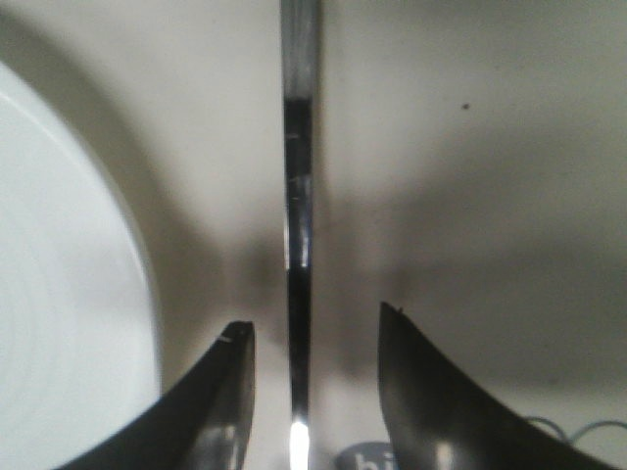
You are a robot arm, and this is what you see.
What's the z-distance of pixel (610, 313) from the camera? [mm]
130
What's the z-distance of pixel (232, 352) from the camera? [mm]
95
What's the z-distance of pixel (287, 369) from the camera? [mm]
143
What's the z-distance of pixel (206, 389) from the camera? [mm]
82
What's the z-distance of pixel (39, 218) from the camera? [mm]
139
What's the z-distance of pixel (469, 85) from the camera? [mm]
122
